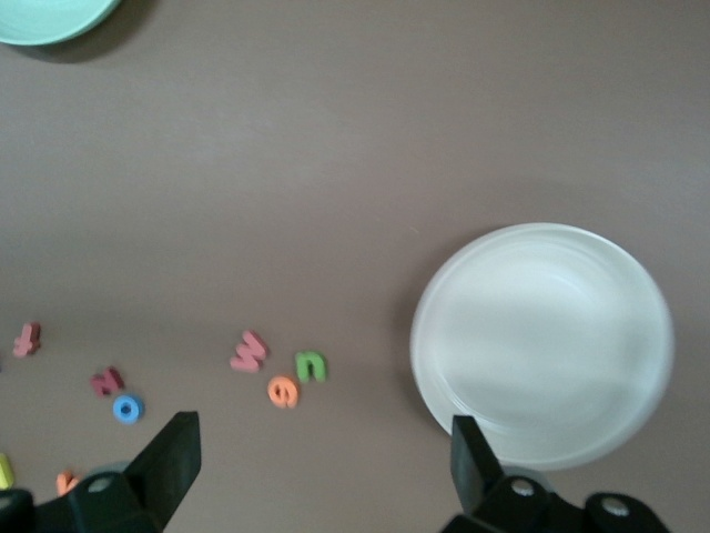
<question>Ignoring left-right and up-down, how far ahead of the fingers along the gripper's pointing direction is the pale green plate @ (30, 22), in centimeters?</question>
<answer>22.1 cm</answer>
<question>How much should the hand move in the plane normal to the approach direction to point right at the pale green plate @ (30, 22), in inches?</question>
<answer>left 10.2 in, up 9.4 in</answer>
